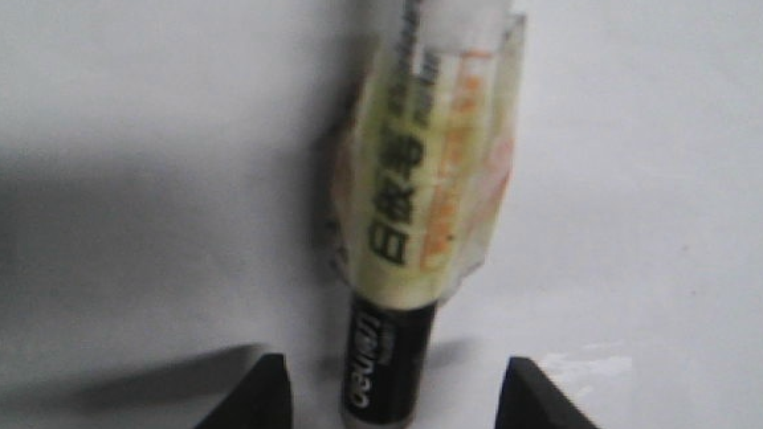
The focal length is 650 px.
Prompt: What left-right and up-down translation of the end effector aligns it with the whiteboard at pixel (x=664, y=163), leaving depth alone in metres?
Response: Right: 0.049m, up: 0.038m

Prompt: How far is the black-tipped marker at pixel (x=387, y=375) from the end effector fingertips in metres?
Response: Approx. 0.007m

Prompt: Along the tool's pointing axis, how far past the tip is the whiteboard at pixel (x=664, y=163) in metres?
Response: Approx. 0.019m

